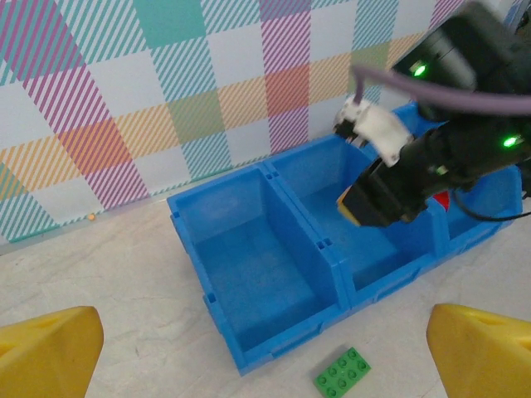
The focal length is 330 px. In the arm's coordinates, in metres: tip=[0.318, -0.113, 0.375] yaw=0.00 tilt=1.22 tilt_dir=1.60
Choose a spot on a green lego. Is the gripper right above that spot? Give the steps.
Green lego: pixel (342, 381)
Where the gripper would land: below the picture
Offset right in the picture ≈ 0.073 m
Offset up in the picture ≈ 0.069 m
Picture right, in the arm's axes = (cos(yaw), sin(yaw)) = (cos(0.00), sin(0.00)) = (1.000, 0.000)
Picture up, in the arm's axes = (-sin(yaw), cos(yaw)) = (0.000, 1.000)
Move = offset right × picture right + offset up × picture up = 0.073 × (1.000, 0.000) + 0.069 × (0.000, 1.000) = (0.073, 0.069) m
Goal = tip + move = (0.318, -0.113) + (0.073, 0.069) = (0.391, -0.044) m
Length of the move = √(0.073² + 0.069²) = 0.100 m
Lined up (within 0.02 m)? 0.100 ≥ 0.02, so no
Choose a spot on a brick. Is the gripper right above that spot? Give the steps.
Brick: pixel (346, 208)
Where the gripper would land: below the picture
Offset right in the picture ≈ 0.083 m
Offset up in the picture ≈ 0.207 m
Picture right, in the arm's axes = (cos(yaw), sin(yaw)) = (cos(0.00), sin(0.00)) = (1.000, 0.000)
Picture up, in the arm's axes = (-sin(yaw), cos(yaw)) = (0.000, 1.000)
Move = offset right × picture right + offset up × picture up = 0.083 × (1.000, 0.000) + 0.207 × (0.000, 1.000) = (0.083, 0.207) m
Goal = tip + move = (0.318, -0.113) + (0.083, 0.207) = (0.401, 0.094) m
Length of the move = √(0.083² + 0.207²) = 0.223 m
Lined up (within 0.02 m)? 0.223 ≥ 0.02, so no
